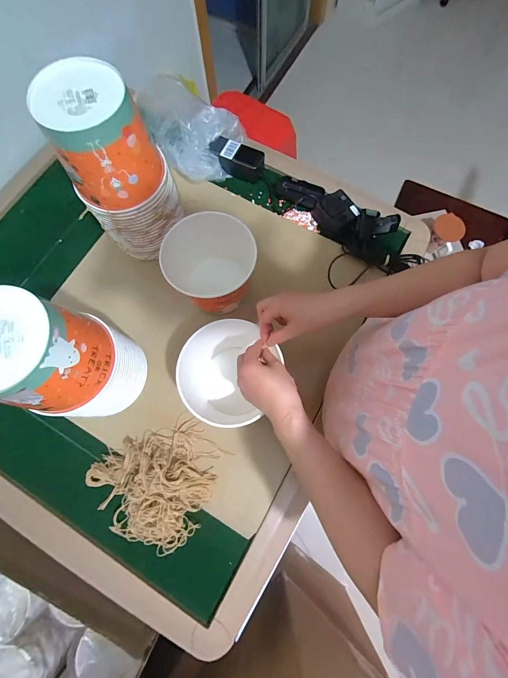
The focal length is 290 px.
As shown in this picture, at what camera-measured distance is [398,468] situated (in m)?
0.251

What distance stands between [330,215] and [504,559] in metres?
0.617

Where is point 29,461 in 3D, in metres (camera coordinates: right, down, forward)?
(-0.395, 0.216, 0.515)

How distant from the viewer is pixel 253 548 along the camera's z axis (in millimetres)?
500

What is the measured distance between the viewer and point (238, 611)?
1.568ft

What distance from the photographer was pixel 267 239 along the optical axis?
64.1cm

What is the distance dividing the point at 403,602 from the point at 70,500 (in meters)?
0.528

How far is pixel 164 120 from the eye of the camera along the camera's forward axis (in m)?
0.655

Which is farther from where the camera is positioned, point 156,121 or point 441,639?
point 156,121

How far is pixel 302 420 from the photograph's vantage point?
1.158 ft

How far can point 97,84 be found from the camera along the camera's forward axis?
0.401 meters

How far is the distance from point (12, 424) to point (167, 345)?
30.5 cm

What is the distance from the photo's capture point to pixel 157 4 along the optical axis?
1216 mm

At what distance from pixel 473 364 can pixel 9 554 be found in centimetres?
84.5

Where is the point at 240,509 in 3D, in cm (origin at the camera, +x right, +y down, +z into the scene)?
(-2.4, 30.0, 51.6)

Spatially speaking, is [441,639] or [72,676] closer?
[441,639]

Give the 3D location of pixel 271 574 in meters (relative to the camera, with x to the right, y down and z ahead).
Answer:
(0.029, 0.391, 0.488)

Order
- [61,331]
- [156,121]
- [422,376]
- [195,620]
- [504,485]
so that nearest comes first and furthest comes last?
1. [504,485]
2. [422,376]
3. [61,331]
4. [195,620]
5. [156,121]

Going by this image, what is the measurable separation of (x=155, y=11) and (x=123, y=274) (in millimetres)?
1416

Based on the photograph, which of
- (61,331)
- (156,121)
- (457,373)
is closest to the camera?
(457,373)

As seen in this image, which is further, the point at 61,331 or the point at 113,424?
the point at 113,424

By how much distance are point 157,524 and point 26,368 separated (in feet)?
1.075

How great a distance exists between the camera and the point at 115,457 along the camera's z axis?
1.765 feet
